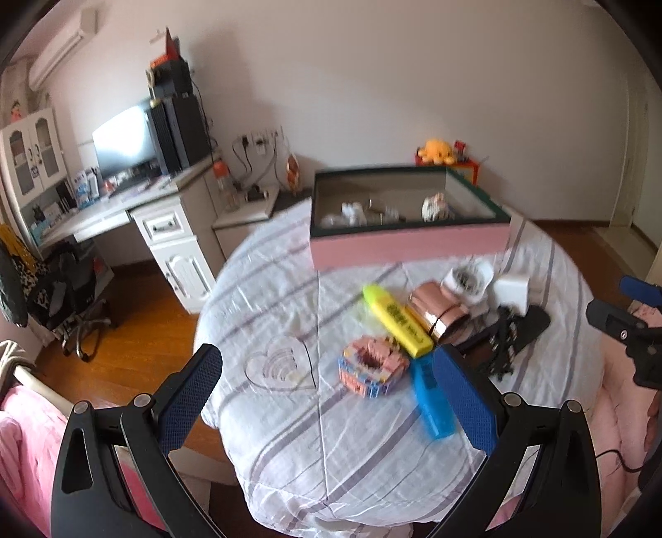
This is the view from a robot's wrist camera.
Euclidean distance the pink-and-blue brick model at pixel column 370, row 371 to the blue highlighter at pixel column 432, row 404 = 6 centimetres.
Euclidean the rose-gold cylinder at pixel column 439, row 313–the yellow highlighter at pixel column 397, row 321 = 4 centimetres.
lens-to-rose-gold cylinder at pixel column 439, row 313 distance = 21 centimetres.
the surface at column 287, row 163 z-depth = 120 centimetres.
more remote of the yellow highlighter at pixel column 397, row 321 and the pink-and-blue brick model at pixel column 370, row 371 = The yellow highlighter.
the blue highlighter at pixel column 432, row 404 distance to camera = 16 centimetres.
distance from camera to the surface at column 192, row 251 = 104 centimetres.
